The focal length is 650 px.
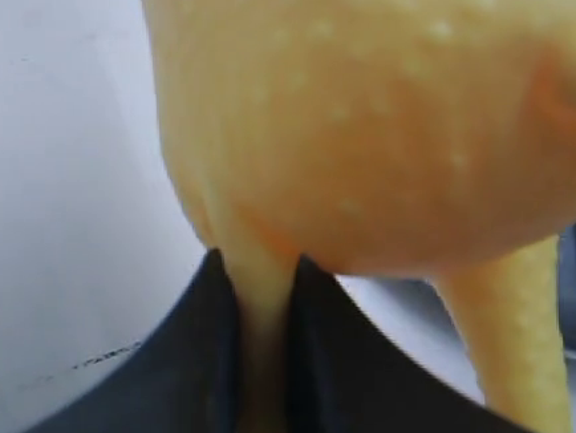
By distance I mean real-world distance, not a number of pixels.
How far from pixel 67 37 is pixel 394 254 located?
235mm

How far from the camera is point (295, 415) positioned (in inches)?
4.03

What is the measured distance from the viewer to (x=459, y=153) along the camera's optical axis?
0.279ft

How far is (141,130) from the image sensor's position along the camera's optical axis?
0.275 metres

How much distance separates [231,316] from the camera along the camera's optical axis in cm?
9.7

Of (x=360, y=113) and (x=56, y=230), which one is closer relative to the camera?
(x=360, y=113)

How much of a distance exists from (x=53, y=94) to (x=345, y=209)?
219mm

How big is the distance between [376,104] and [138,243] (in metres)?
0.192

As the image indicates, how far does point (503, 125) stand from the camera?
0.274 ft

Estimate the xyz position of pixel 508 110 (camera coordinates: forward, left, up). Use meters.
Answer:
(0.083, -0.028, 0.013)

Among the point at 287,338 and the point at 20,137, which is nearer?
the point at 287,338

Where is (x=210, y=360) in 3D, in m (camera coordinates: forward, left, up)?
(0.079, 0.009, -0.017)

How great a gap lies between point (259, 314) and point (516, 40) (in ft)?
0.180

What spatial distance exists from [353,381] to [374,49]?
0.039 m

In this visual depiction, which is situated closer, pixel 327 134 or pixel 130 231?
pixel 327 134

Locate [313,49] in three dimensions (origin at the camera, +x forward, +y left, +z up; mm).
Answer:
(81, -3, 21)

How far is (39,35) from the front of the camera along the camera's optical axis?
283mm

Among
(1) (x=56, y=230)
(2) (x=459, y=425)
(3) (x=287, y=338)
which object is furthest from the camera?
(1) (x=56, y=230)

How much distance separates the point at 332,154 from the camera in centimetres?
8.6

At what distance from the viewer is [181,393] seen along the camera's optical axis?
72mm

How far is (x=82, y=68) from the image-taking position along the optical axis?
28.1 cm

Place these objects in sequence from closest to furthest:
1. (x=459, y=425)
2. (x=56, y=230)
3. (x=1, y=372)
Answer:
(x=459, y=425)
(x=1, y=372)
(x=56, y=230)
